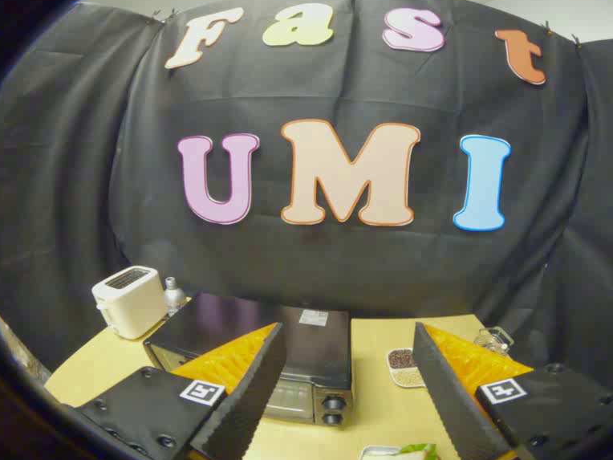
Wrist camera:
Question: Is the round yellow table located at x=371, y=413 more in the foreground than the small metal shaker located at x=174, y=295? Answer yes or no.
Answer: Yes

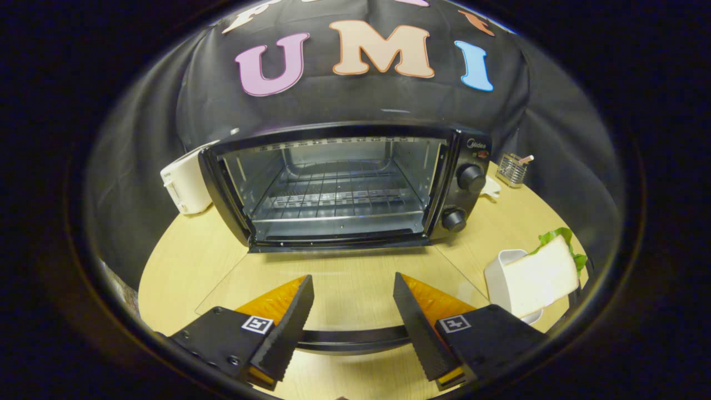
Question: Is the white dish located at x=500, y=272 more in the foreground than the spot at pixel x=269, y=276? Answer yes or no.
Answer: Yes

